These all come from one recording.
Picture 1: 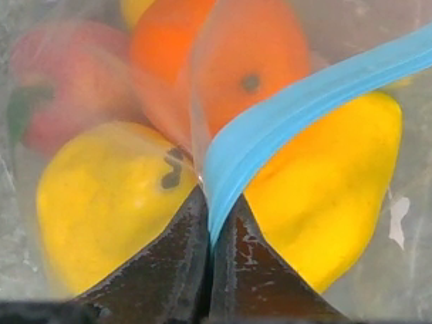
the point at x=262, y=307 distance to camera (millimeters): 79
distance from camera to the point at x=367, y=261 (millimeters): 387
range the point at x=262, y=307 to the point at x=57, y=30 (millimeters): 295
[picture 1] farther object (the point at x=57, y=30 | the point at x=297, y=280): point at x=57, y=30
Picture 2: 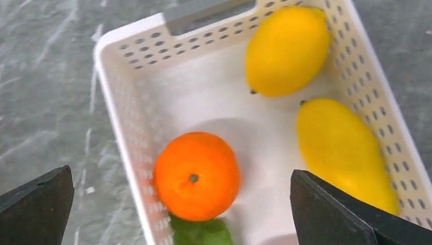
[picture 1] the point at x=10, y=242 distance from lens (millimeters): 353
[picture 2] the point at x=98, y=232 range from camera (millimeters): 363
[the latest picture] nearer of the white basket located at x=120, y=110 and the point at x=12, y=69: white basket located at x=120, y=110
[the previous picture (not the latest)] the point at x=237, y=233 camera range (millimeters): 109
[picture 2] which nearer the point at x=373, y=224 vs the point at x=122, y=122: point at x=373, y=224
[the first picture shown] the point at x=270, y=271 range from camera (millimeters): 93
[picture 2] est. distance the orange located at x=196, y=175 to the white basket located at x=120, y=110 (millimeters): 84
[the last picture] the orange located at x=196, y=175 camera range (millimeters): 295
